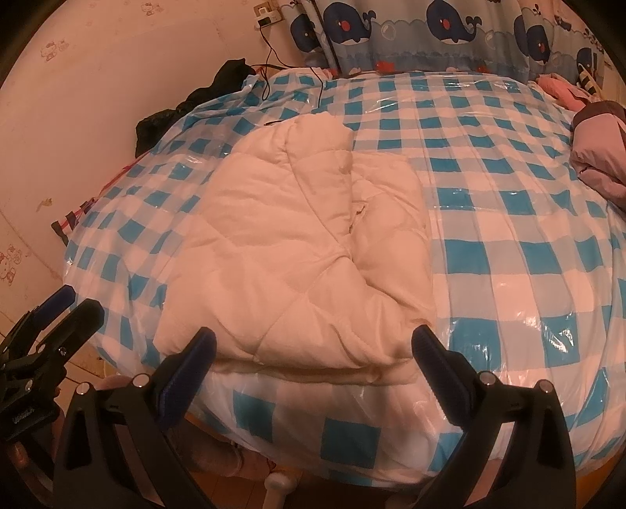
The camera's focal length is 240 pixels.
Tell me the distance from the viewpoint to the spot at (x=416, y=434). Its depth is about 161 millimetres.
Determine whether the spot at (x=257, y=256) is located at a distance greater than 400 millimetres from the camera. Yes or no? No
The spot at (x=416, y=434) and the spot at (x=476, y=264): distance? I get 199 millimetres.
Which of these is closer to the viewer: the spot at (x=260, y=437) or the spot at (x=276, y=346)? The spot at (x=276, y=346) is in front.
Which sits in front relative to the camera, the spot at (x=476, y=264) or the spot at (x=339, y=434)? The spot at (x=339, y=434) is closer to the camera.
What distance separates the spot at (x=260, y=437) from the spot at (x=257, y=256)? roughly 210 millimetres
Estimate the distance from the camera to the spot at (x=365, y=419). Looks like 184 millimetres.
